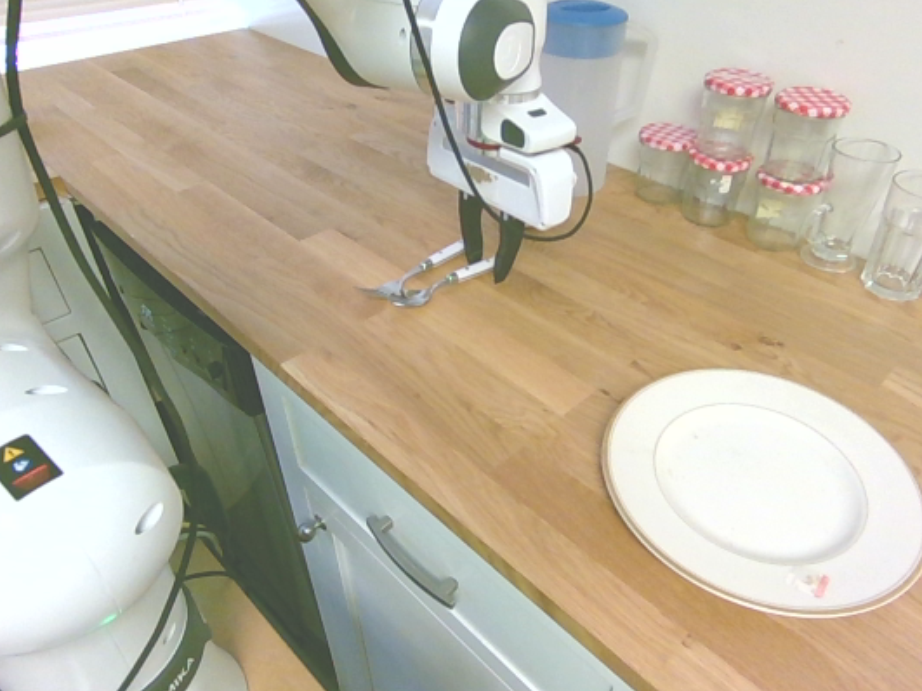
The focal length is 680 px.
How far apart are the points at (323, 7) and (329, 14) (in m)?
0.010
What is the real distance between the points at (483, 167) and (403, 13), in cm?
19.7
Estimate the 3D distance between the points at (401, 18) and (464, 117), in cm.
13.5
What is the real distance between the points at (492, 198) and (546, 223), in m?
0.079
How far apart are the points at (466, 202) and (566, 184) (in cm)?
14.4
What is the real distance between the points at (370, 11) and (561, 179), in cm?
23.1
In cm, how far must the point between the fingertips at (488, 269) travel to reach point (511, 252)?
5.6
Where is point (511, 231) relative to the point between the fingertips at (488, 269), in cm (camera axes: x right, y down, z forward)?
2.4, -3.4, -7.3
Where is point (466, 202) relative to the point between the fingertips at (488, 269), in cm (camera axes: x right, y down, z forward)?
-2.6, -7.4, -3.2
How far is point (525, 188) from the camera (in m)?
0.688
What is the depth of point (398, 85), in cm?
60.5
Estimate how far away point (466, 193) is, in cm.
77.5
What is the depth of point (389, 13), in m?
0.565
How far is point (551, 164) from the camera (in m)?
0.662
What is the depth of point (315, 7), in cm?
55.2
